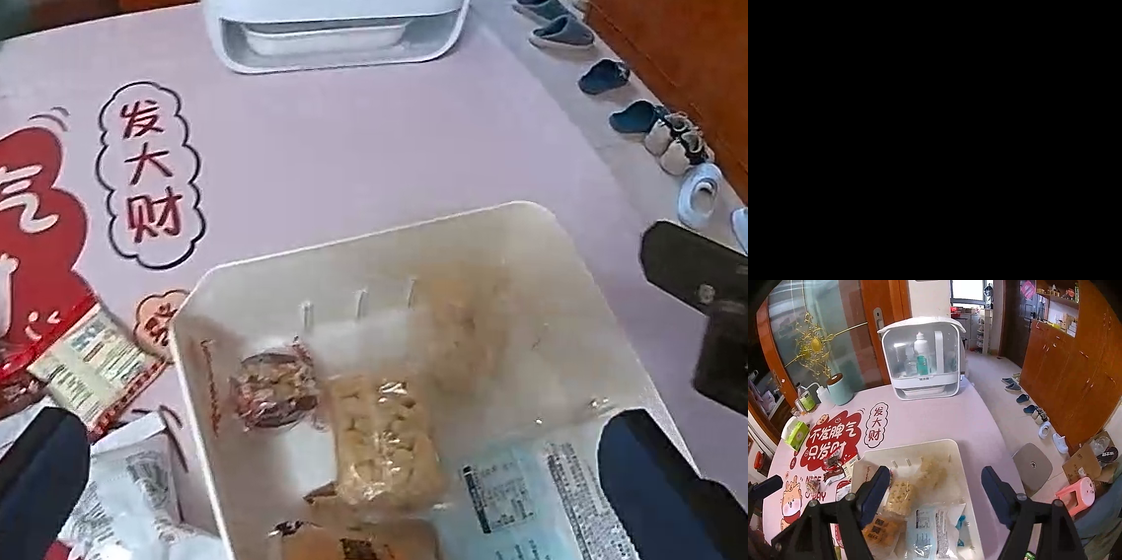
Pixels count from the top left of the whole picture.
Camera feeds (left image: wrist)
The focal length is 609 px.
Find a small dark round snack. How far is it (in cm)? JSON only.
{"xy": [273, 388], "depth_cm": 34.7}
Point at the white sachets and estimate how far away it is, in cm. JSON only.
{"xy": [135, 512], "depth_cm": 27.6}
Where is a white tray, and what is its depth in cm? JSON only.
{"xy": [244, 285], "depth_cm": 34.2}
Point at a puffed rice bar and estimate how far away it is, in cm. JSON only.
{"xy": [382, 432], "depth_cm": 31.8}
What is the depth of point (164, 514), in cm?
28.2
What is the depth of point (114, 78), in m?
0.555
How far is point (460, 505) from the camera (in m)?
0.299
